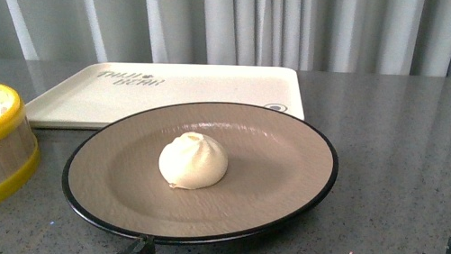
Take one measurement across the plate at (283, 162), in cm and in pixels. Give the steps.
Real size ≈ 21.0 cm
Edge pixels: (63, 172), (337, 172)
Size in the image = 337 − 63 = 274 px
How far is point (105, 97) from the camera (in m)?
0.552
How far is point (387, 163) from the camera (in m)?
0.394
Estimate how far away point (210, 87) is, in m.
0.589
